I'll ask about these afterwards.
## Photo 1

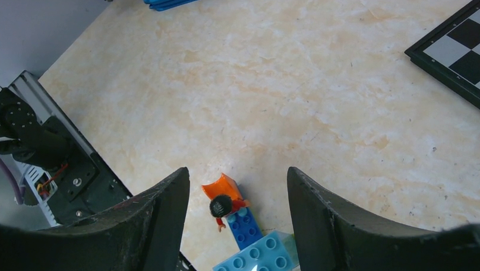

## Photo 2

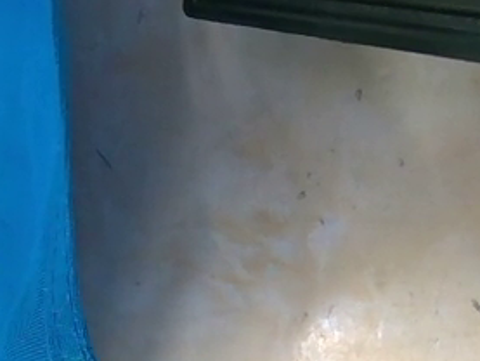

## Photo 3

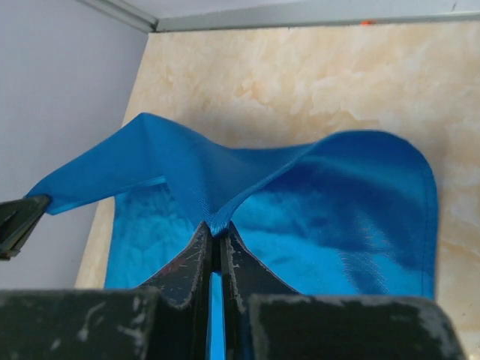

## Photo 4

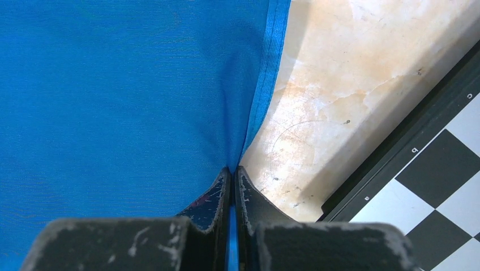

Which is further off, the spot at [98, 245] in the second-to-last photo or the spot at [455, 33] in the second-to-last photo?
the spot at [98, 245] in the second-to-last photo
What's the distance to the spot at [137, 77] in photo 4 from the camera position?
about 13.0 cm
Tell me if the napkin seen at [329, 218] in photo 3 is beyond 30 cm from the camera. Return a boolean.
false
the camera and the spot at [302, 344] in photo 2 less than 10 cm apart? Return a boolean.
false
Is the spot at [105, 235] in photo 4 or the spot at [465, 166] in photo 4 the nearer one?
the spot at [105, 235] in photo 4
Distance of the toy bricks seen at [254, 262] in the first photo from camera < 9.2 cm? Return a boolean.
false
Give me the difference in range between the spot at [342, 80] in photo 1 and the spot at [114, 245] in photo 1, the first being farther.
about 30.6 cm
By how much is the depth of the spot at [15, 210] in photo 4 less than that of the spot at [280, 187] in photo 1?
18.7 cm
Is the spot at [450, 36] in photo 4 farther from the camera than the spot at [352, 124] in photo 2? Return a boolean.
false
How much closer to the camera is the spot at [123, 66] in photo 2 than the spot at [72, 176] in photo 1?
23.1 cm
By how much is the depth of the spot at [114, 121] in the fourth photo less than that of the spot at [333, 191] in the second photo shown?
5.3 cm
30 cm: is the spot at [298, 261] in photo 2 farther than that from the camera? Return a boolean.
false
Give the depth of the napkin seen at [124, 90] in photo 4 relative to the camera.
about 13.2 cm
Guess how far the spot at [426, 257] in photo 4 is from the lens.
about 15.3 cm
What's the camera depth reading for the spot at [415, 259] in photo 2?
about 18.2 cm
